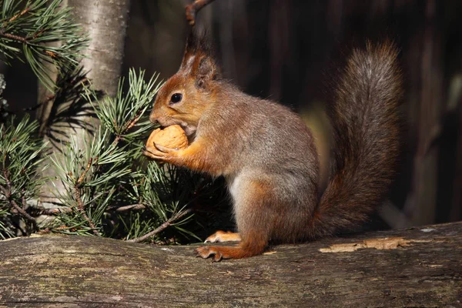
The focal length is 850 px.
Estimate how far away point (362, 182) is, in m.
0.789
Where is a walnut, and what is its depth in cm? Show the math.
Location: (169, 138)
Endpoints: (148, 138), (186, 137)
Apparent size = √((186 − 148)² + (138 − 137)²) = 38 px
Actual size ≈ 3.5 cm
Depth = focal length × actual size ÷ apparent size = 850 × 3.5 ÷ 38 = 78.3 cm
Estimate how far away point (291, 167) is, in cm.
77.5
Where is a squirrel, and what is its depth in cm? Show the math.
Location: (284, 148)
Endpoints: (145, 148), (397, 153)
Apparent size = √((397 − 145)² + (153 − 148)²) = 252 px
Actual size ≈ 23.4 cm
Depth = focal length × actual size ÷ apparent size = 850 × 23.4 ÷ 252 = 78.9 cm
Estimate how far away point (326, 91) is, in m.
0.812
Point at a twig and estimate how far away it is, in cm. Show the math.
Location: (162, 226)
Endpoints: (127, 241), (192, 209)
Apparent size = √((192 − 127)² + (241 − 209)²) = 72 px
Actual size ≈ 6.4 cm
Depth = focal length × actual size ÷ apparent size = 850 × 6.4 ÷ 72 = 75.6 cm
